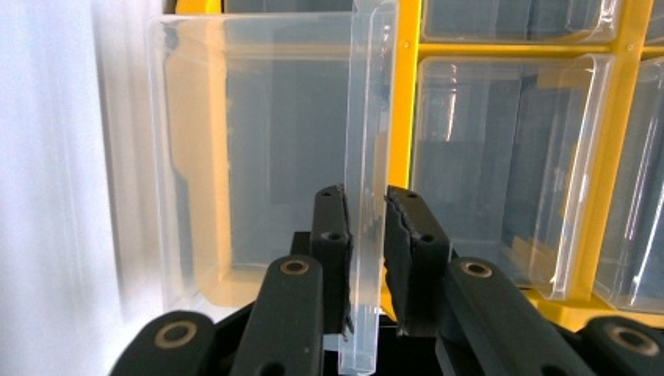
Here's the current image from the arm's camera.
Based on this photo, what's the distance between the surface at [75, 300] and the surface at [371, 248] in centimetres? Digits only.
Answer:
11.0
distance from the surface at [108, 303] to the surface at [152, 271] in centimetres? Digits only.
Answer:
2.7
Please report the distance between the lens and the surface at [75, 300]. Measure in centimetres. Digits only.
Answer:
12.1
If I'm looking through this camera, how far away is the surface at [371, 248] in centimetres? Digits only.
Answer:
8.9
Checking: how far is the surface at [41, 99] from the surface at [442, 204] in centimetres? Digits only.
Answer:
21.4
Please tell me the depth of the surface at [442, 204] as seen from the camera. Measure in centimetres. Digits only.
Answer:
23.4
